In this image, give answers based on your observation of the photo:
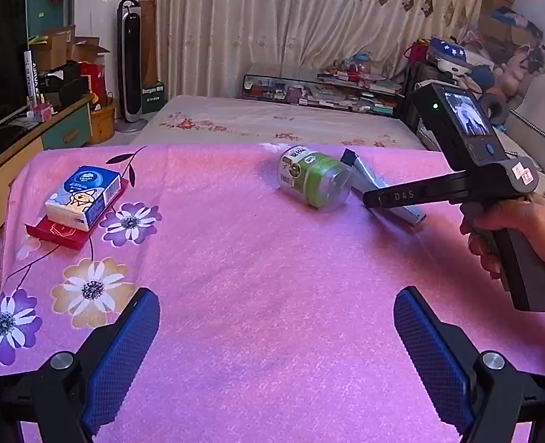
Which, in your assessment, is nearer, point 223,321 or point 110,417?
point 110,417

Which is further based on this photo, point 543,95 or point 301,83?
point 301,83

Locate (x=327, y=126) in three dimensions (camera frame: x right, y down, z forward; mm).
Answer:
(352, -601, 2011)

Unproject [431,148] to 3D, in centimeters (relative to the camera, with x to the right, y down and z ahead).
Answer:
(99.1, -44.5, 183.3)

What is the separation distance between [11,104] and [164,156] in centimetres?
166.8

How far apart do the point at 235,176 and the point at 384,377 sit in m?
0.265

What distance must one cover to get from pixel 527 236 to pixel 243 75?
271.3cm

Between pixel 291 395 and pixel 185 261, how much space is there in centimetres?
13.9

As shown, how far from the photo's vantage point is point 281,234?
305 millimetres

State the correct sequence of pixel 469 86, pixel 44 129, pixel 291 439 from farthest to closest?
pixel 469 86 > pixel 44 129 > pixel 291 439

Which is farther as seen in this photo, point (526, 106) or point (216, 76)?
point (216, 76)

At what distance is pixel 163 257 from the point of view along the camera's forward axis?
26.6 cm

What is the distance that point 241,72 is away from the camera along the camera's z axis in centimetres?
256.5

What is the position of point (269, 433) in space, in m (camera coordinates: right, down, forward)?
(-0.002, 0.124, 0.163)

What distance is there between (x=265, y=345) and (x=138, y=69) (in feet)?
7.645

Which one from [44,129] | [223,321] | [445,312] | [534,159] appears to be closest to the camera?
[223,321]

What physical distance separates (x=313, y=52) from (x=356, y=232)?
8.651 feet

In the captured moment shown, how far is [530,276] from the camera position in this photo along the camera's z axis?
20.3cm

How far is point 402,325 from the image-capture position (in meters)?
0.103

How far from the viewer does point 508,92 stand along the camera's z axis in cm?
174.5

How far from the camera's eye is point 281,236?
0.302m

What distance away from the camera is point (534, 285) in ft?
0.656

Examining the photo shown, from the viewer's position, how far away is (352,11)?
7.286ft
